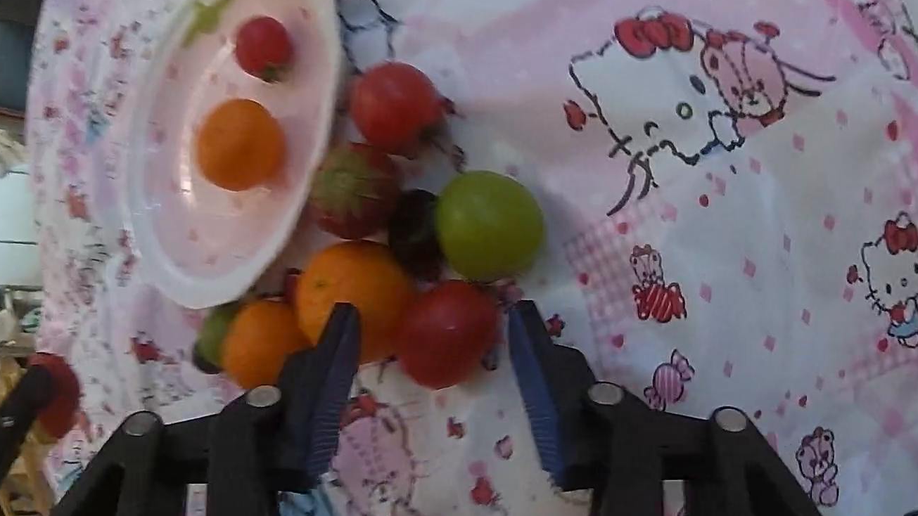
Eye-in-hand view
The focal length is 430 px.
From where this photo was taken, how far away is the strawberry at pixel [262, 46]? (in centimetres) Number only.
19.2
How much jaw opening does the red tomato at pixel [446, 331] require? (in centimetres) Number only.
2.7
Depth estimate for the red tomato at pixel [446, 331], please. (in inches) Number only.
4.9
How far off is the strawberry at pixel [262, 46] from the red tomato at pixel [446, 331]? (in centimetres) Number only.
16.0
